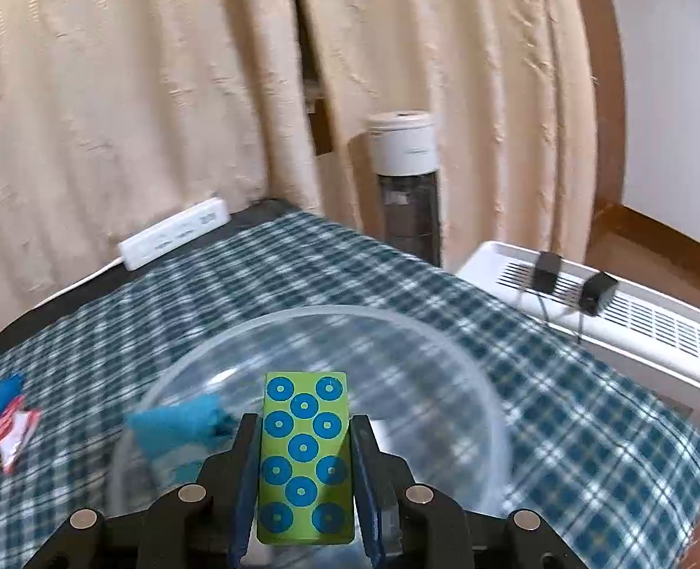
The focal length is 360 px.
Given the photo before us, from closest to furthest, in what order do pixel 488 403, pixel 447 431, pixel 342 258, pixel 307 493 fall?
pixel 307 493 < pixel 488 403 < pixel 447 431 < pixel 342 258

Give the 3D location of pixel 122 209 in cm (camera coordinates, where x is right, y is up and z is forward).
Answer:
(-35.7, 13.2, 49.4)

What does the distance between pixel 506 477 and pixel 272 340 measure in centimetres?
19.2

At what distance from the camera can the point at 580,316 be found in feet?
1.454

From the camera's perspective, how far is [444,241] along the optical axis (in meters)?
0.749

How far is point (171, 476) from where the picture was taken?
14.5 centimetres

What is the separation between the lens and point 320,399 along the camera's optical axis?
0.114m

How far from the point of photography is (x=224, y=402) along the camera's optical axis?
244 millimetres

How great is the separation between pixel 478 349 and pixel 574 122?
104.3cm

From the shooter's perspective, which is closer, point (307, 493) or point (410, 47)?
point (307, 493)

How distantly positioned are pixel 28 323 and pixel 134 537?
59.4cm

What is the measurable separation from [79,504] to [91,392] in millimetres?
130

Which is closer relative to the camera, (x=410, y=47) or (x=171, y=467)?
(x=171, y=467)

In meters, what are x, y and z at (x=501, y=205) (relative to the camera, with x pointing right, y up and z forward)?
(0.380, 0.203, 0.842)

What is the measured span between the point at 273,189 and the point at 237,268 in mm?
249

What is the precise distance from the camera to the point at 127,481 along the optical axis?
16.0 centimetres

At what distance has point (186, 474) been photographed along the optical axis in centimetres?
14.5

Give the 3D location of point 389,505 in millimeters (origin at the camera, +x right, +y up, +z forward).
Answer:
(10, -49, 71)

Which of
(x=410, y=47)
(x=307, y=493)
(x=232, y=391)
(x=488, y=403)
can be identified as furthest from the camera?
(x=410, y=47)

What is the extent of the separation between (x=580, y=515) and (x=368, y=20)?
0.745m

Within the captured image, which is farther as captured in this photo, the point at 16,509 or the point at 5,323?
the point at 5,323

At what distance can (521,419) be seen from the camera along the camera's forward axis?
0.645ft

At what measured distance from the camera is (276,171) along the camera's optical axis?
0.594 metres
